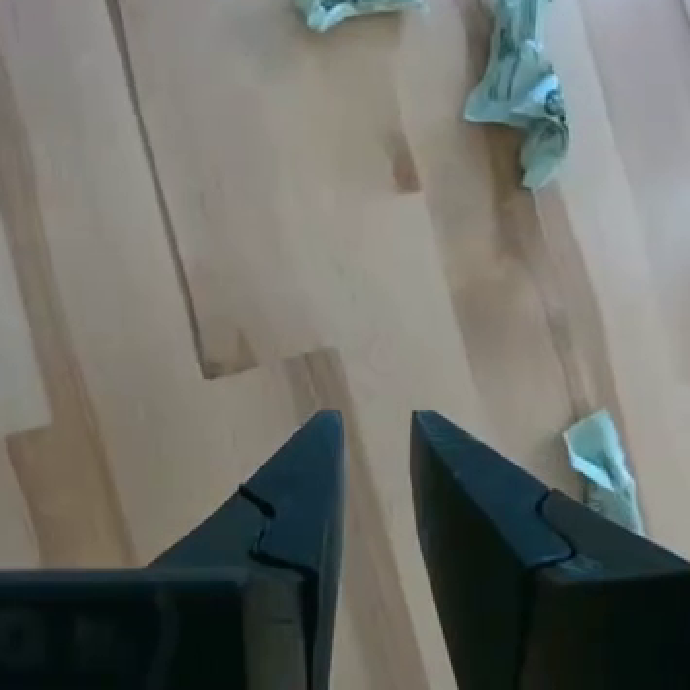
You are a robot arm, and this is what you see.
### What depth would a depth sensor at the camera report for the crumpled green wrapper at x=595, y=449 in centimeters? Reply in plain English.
Along the camera's viewing axis, the crumpled green wrapper at x=595, y=449 is 22.4 cm out.

